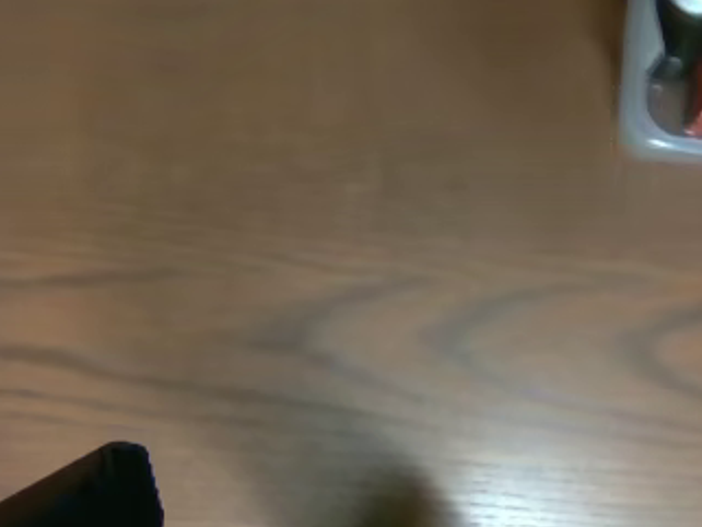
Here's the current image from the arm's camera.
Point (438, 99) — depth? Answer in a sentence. The estimated depth of point (438, 99) from the camera is 0.415 meters.
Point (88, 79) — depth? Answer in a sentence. The estimated depth of point (88, 79) from the camera is 0.459 meters.
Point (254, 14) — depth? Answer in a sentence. The estimated depth of point (254, 14) from the camera is 0.437 meters.
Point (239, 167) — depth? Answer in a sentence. The estimated depth of point (239, 167) from the camera is 0.441 meters.
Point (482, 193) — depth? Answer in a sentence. The estimated depth of point (482, 193) from the camera is 0.411 meters.
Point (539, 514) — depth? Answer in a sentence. The estimated depth of point (539, 514) from the camera is 0.410 meters.
